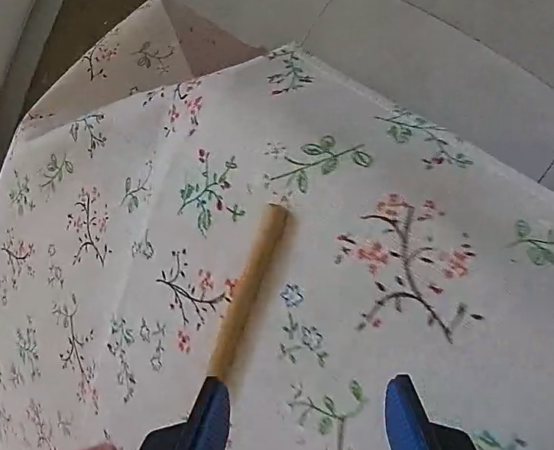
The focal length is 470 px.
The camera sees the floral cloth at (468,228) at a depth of 154mm.
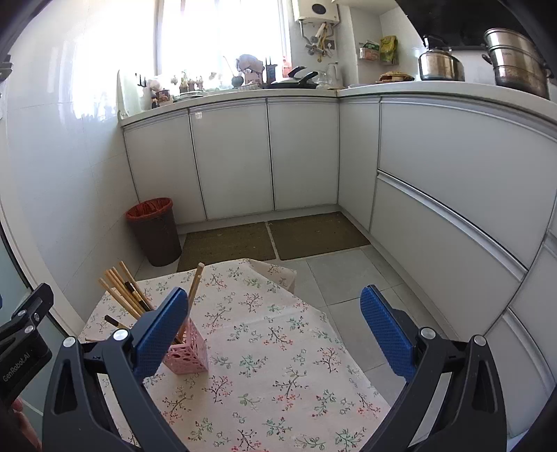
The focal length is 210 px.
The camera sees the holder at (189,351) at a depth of 275mm.
